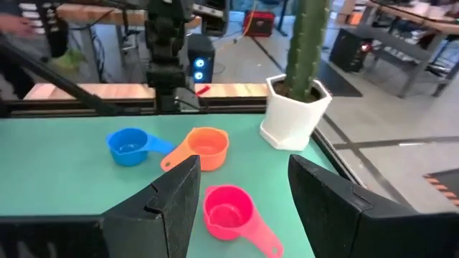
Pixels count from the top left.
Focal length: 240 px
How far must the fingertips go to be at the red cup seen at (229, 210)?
around 12.5 inches

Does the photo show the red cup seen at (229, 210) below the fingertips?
yes

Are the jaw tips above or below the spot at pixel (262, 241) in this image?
above

